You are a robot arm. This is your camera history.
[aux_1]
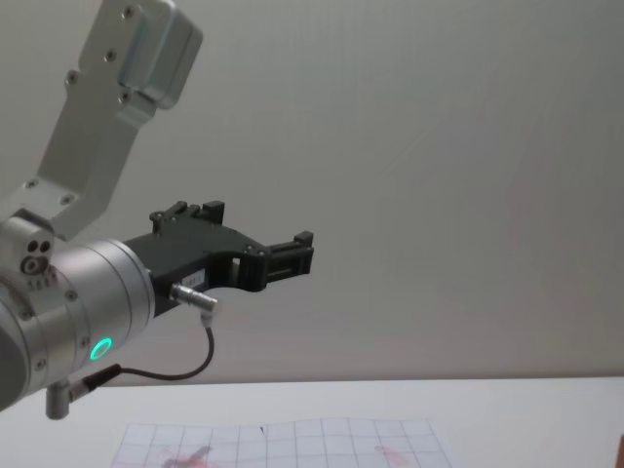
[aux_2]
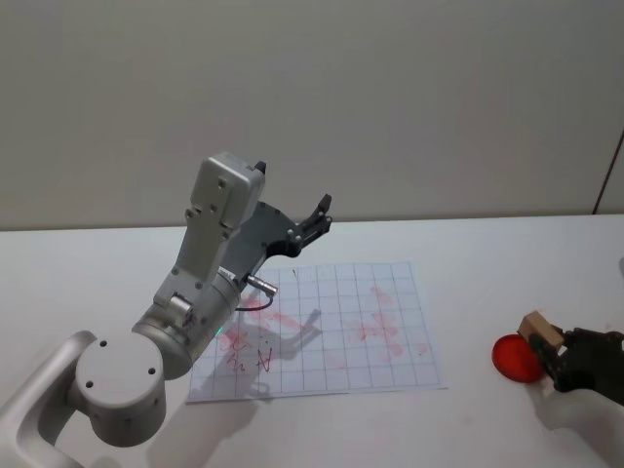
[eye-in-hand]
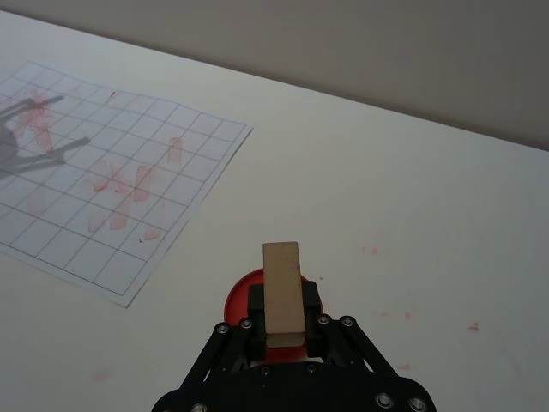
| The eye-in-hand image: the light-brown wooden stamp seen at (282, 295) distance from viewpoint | 0.157 m |
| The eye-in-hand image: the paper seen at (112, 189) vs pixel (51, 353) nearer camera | pixel (51, 353) |
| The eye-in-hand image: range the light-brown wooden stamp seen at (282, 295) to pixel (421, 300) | 0.131 m |
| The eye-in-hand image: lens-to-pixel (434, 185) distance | 0.304 m |
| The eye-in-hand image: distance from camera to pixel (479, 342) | 0.223 m |
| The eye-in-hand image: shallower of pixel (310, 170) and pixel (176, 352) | pixel (176, 352) |
